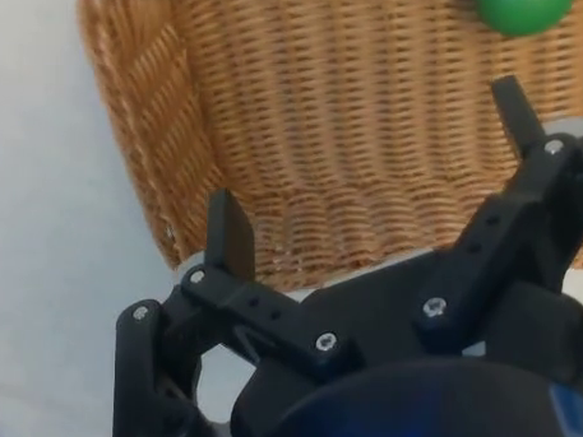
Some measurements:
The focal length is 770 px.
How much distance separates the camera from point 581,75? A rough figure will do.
Approximately 39cm.
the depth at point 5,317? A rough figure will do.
I'd say 55cm.
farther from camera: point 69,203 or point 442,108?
Looks like point 69,203.
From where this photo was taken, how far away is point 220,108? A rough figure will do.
Approximately 42cm.
